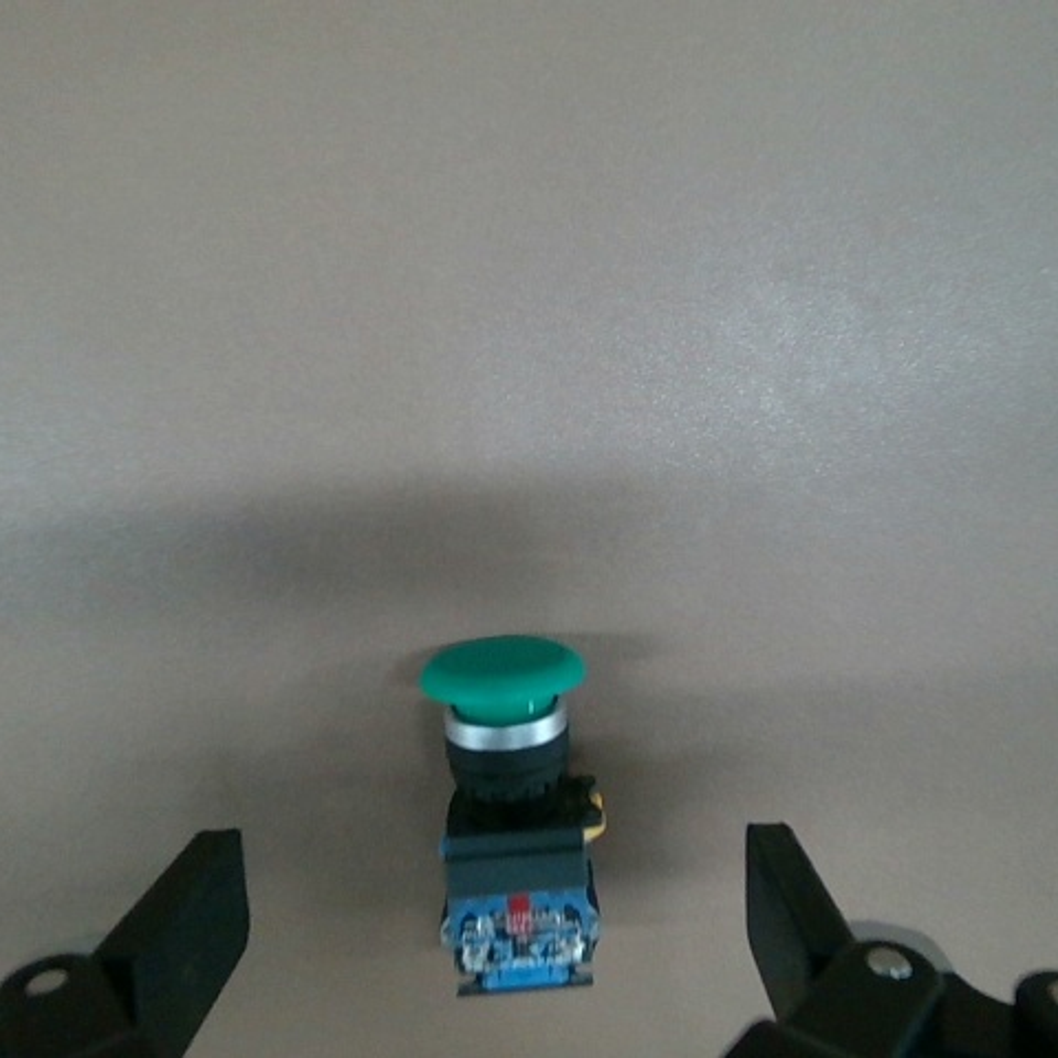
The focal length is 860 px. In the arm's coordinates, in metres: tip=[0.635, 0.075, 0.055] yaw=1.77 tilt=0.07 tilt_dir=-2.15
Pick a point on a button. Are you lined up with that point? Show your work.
Button: at (508, 818)
Where the gripper would land: (511, 779)
Offset right in the picture ~ -0.001 m
Offset up in the picture ~ -0.010 m
Picture right, in the arm's axes = (cos(yaw), sin(yaw)) = (cos(1.77), sin(1.77)) = (-0.198, 0.980)
Picture up, in the arm's axes = (-sin(yaw), cos(yaw)) = (-0.980, -0.198)
Move = offset right * picture right + offset up * picture up = -0.001 * (-0.198, 0.980) + (-0.010) * (-0.980, -0.198) = (0.010, 0.001) m
Goal = tip + move = (0.635, 0.075) + (0.010, 0.001) = (0.645, 0.076) m
Distance to move = sqrt(0.010**2 + 0.001**2) = 0.010 m
Lined up (within 0.02 m)? 0.010 < 0.02, so yes
